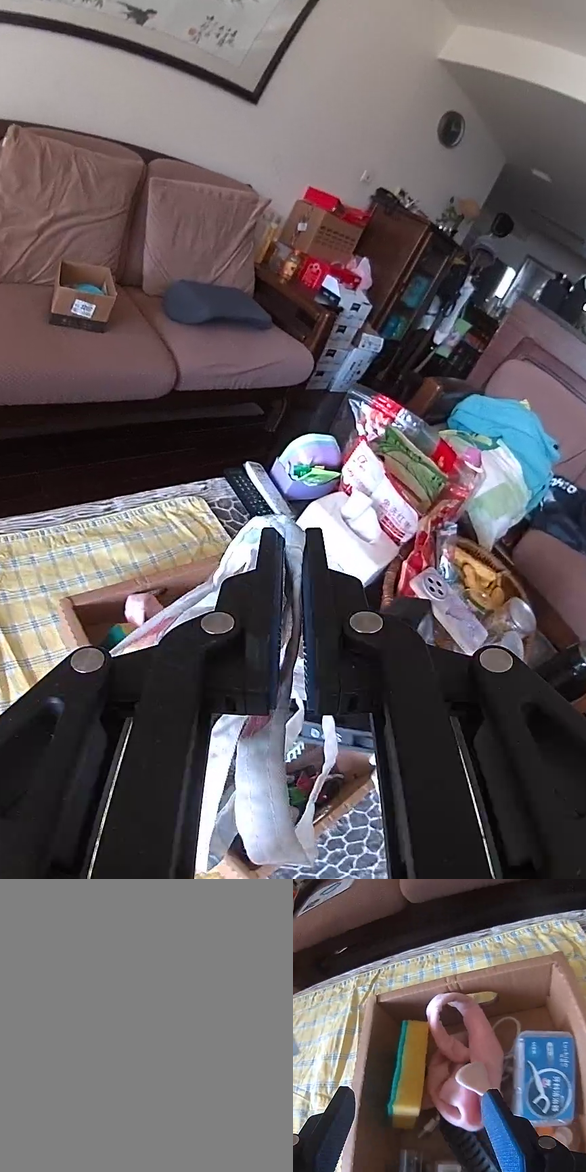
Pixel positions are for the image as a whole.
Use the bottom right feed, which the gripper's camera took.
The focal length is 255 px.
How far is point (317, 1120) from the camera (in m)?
0.082
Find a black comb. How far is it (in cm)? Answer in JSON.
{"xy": [478, 1159], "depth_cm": 20.0}
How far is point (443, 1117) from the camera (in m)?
0.246
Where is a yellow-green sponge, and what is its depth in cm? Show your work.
Position in the image: (410, 1073)
Edge pixels: (394, 1071), (424, 1076)
Size in pixels = sqrt((424 - 394)^2 + (1076 - 1071)^2) = 30 px
Real size ≈ 2.9 cm
Depth = focal length * real size / size in pixels = 255 * 2.9 / 30 = 24.6 cm
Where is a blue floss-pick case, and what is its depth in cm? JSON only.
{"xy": [544, 1077], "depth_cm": 20.9}
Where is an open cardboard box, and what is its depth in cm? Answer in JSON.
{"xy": [564, 982], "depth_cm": 21.8}
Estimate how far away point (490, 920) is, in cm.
88.2
